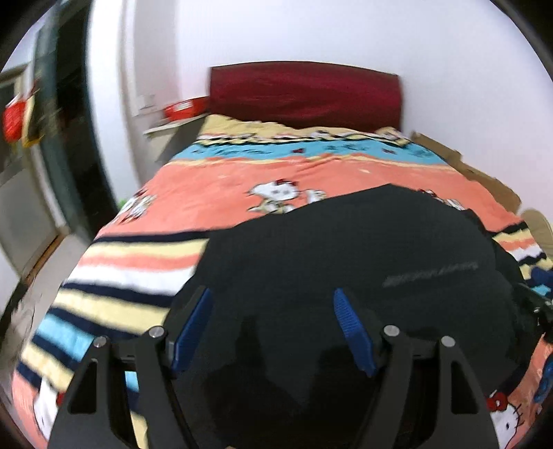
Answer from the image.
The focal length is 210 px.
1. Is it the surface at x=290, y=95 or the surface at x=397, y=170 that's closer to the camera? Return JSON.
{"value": "surface at x=397, y=170"}
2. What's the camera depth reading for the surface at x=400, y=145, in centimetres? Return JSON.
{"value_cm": 106.7}
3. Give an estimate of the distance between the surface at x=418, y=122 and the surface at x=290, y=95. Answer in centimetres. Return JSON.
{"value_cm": 94.2}
